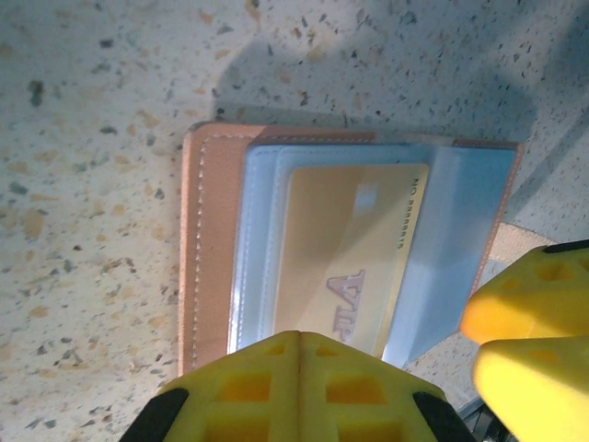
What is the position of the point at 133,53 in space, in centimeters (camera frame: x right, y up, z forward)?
(-3.1, 3.2, 6.9)

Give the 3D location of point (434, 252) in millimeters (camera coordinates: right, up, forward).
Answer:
(59, -14, 151)

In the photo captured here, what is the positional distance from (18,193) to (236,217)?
4.4cm

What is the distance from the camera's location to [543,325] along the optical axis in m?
0.107

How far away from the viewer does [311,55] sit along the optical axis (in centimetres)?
9.2

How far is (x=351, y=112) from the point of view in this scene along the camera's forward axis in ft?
0.349

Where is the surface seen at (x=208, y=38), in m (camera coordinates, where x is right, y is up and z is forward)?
(-0.018, 0.039, 0.076)

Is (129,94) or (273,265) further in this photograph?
(273,265)

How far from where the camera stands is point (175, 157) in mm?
81

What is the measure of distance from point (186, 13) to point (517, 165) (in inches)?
6.79

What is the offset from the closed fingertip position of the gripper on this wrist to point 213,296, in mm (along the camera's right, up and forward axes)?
(-22, 15, 0)

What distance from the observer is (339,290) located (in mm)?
119

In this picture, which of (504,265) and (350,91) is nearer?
(350,91)

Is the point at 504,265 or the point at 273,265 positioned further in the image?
the point at 504,265

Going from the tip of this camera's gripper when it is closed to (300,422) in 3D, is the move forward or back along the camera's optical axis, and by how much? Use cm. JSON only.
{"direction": "back", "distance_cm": 3.7}

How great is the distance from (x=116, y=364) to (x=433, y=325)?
0.143m

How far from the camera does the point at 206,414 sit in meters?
0.058

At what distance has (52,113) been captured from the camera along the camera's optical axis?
0.065 meters

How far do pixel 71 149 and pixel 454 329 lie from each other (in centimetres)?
19.7

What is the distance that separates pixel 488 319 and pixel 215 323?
0.084m

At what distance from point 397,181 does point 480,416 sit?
290mm

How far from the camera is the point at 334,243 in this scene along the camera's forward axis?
0.361 ft

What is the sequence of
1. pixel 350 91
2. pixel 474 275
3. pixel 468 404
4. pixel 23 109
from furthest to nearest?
pixel 468 404, pixel 474 275, pixel 350 91, pixel 23 109

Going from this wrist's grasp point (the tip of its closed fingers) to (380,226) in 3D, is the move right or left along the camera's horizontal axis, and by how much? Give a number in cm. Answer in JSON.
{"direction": "right", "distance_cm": 2.8}

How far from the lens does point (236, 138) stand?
82 millimetres

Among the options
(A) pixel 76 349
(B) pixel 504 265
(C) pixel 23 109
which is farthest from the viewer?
(B) pixel 504 265

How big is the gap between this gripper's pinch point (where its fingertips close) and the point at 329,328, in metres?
0.031
